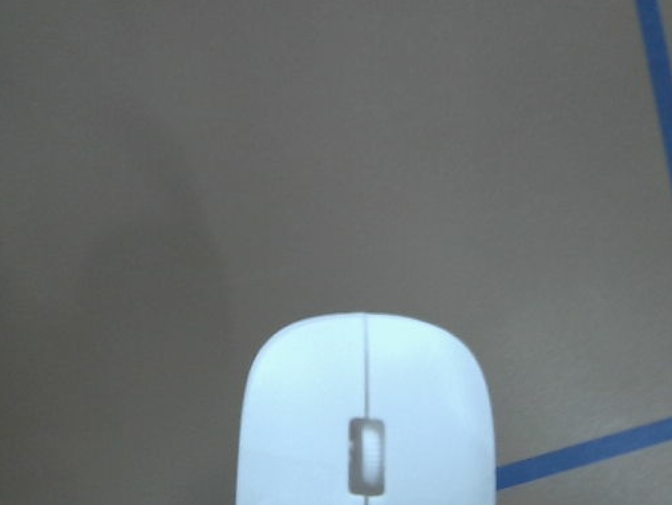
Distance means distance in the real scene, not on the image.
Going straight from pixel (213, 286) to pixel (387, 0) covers 14 centimeters.
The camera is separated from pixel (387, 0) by 26 centimeters.
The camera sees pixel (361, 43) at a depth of 25 centimeters.
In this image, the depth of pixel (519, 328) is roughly 27 centimeters.
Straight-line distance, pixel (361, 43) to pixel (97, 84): 11 centimeters.
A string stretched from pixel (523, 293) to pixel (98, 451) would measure 19 centimeters.
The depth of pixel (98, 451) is 25 centimeters.
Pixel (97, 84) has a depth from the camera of 24 centimeters.
